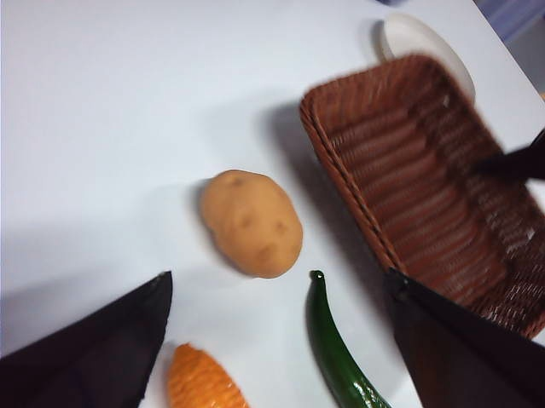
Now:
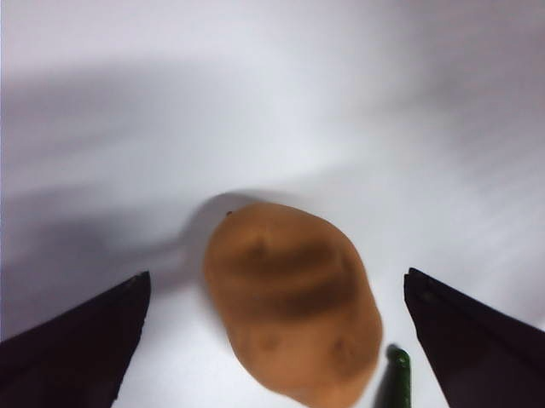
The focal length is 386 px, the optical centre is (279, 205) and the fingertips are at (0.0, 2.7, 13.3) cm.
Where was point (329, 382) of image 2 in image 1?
[276, 245]
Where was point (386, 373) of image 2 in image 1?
[310, 289]
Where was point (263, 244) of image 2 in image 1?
[238, 180]
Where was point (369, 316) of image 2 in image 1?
[294, 217]
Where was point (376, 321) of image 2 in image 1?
[298, 223]
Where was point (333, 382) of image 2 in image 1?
[278, 245]
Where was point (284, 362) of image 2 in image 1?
[253, 231]
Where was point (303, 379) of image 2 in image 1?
[263, 241]
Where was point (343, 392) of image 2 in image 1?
[283, 252]
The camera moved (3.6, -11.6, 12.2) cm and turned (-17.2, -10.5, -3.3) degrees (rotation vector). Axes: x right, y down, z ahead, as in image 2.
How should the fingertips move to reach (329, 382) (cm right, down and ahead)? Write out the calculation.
Match in image 1: (276, 245)
Lens distortion: small
Without the rotation = (276, 245) rotated by (17.2, 10.5, 3.3) degrees = (349, 129)
Disparity in y = 129 - 382 = -253 px
Pixels from centre = 129 - 205 = -76 px
Depth = (focal length * move down - pixels from centre * move ahead) / disparity = (386 * (-11.6) - (-76) * 12.2) / (-253) = (-4477.6 - (-927.2)) / (-253) = -3550.4 / (-253) = 14.0 cm
Right of the camera = (x - centre x) * depth / focal length = (329 - 279) * 14.0 / 386 = 1.8 cm
Down from the camera = (y - centre y) * depth / focal length = (382 - 205) * 14.0 / 386 = 6.4 cm
Offset = (right, down, depth) - fingertips = (1.8, 6.4, 14.0) - (0.0, 2.7, 13.3) = (1.8, 3.7, 0.7) cm
Is that point where the fingertips would close? no
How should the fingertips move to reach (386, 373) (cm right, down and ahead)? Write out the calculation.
Match in image 1: (310, 289)
Lens distortion: small
Without the rotation = (310, 289) rotated by (17.2, 10.5, 3.3) degrees = (381, 176)
Disparity in y = 176 - 373 = -197 px
Pixels from centre = 176 - 205 = -29 px
Depth = (focal length * move down - pixels from centre * move ahead) / disparity = (386 * (-11.6) - (-29) * 12.2) / (-197) = (-4477.6 - (-353.8)) / (-197) = -4123.8 / (-197) = 20.9 cm
Right of the camera = (x - centre x) * depth / focal length = (386 - 279) * 20.9 / 386 = 5.8 cm
Down from the camera = (y - centre y) * depth / focal length = (373 - 205) * 20.9 / 386 = 9.1 cm
Offset = (right, down, depth) - fingertips = (5.8, 9.1, 20.9) - (0.0, 2.7, 13.3) = (5.8, 6.4, 7.6) cm
Is that point where the fingertips would close? no
